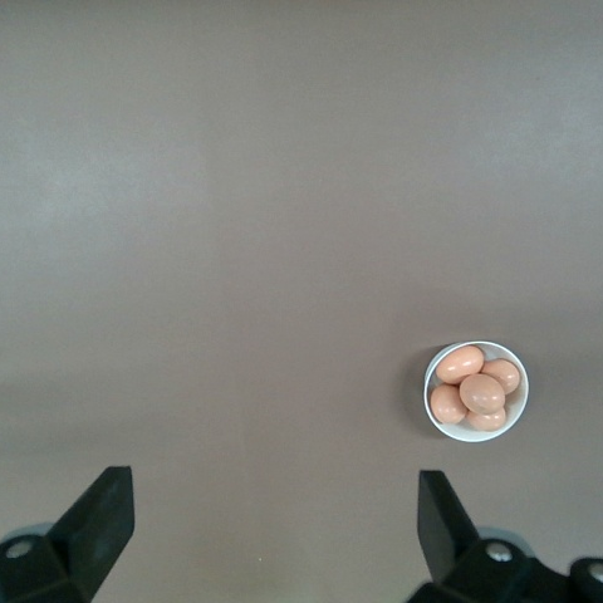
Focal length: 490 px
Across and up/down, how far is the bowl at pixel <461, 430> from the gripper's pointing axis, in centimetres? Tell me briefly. It's 18.6 centimeters to the right and 13.1 centimeters down.
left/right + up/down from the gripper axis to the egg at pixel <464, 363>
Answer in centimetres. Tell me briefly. Go 18.5 centimeters to the right and 5.2 centimeters down.
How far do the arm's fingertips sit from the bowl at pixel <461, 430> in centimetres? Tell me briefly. Close to 44.1 centimeters.
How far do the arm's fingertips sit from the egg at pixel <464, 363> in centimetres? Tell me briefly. Close to 42.4 centimeters.
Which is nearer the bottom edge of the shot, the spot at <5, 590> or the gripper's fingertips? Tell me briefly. The spot at <5, 590> is nearer the bottom of the shot than the gripper's fingertips.
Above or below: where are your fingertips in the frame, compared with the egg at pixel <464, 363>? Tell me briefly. In the frame, the fingertips are below the egg at pixel <464, 363>.
